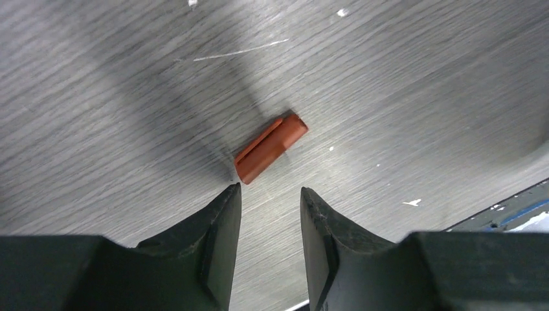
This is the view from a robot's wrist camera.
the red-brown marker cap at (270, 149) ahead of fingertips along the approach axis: 0.8 centimetres.
